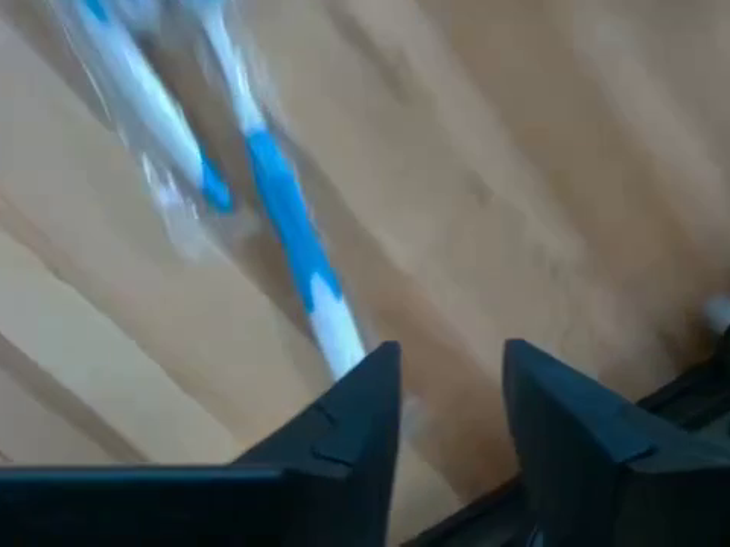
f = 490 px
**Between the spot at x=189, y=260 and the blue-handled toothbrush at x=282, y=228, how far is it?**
1.4 in

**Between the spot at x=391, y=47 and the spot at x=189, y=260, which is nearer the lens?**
the spot at x=391, y=47

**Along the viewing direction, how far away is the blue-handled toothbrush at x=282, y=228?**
6.5 in

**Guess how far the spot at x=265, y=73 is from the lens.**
5.9 in

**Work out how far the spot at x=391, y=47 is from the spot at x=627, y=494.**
5.1 in

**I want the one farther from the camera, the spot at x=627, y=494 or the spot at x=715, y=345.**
the spot at x=715, y=345

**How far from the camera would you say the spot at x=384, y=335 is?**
7.0 in

